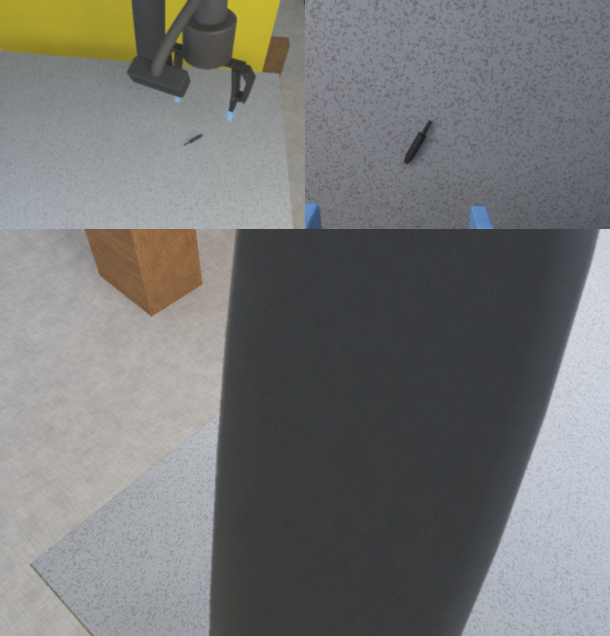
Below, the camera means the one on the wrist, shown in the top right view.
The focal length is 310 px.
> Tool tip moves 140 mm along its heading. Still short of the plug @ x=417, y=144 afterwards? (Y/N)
N
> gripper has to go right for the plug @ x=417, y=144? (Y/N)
Y
